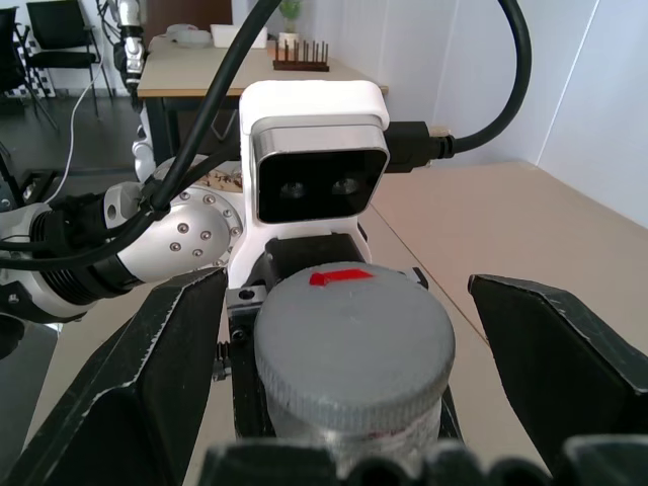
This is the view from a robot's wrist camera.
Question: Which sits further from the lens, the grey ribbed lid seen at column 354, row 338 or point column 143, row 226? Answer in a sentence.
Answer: For point column 143, row 226 versus the grey ribbed lid seen at column 354, row 338, the deeper object is point column 143, row 226.

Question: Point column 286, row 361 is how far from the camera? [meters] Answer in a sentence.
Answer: The camera is separated from point column 286, row 361 by 0.082 meters.

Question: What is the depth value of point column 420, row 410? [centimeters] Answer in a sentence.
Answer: The range from the camera to point column 420, row 410 is 7.9 centimeters.

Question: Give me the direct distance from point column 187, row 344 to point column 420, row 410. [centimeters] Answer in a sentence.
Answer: The distance of point column 187, row 344 from point column 420, row 410 is about 4.7 centimeters.

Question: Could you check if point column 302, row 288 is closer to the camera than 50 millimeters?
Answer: no

